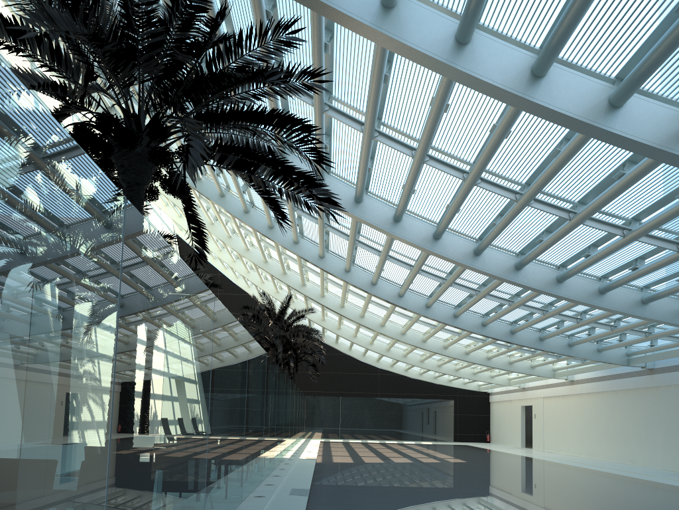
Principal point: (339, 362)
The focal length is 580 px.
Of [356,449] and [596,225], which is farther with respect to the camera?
[356,449]

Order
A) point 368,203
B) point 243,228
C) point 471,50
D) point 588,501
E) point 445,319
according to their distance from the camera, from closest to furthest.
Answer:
1. point 471,50
2. point 588,501
3. point 368,203
4. point 445,319
5. point 243,228

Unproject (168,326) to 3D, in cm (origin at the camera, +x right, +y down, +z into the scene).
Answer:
(-134, -29, 454)

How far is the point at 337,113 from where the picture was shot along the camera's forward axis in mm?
9865

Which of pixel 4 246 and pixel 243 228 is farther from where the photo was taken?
pixel 243 228

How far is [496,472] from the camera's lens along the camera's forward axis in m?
16.1

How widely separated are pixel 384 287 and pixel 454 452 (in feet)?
33.0

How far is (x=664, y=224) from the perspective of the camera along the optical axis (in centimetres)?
886

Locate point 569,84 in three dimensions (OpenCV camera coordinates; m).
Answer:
(2.65, -3.21, 6.66)

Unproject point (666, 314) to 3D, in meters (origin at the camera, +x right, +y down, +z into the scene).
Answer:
(7.16, -1.06, 12.67)

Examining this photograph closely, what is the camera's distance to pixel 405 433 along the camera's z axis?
3572 cm

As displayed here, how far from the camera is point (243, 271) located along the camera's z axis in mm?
31055

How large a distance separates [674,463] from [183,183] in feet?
54.7

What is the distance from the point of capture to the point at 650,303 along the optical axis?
41.6ft

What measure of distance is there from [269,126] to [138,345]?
407 cm

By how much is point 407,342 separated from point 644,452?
990 centimetres

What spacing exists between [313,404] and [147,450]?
3175 cm

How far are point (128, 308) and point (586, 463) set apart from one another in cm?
1980

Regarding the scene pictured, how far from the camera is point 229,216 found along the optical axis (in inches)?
868

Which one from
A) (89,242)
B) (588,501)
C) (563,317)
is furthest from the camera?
(563,317)

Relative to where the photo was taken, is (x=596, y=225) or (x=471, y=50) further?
(x=596, y=225)

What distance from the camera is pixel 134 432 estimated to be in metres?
3.80

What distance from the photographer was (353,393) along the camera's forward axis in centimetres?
3719
